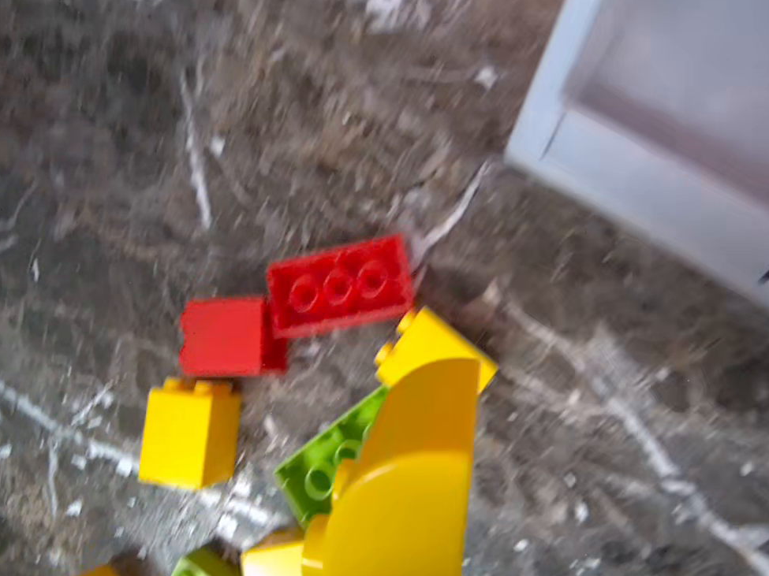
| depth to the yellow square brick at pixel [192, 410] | 24 cm |
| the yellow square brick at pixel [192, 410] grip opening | 4 cm |
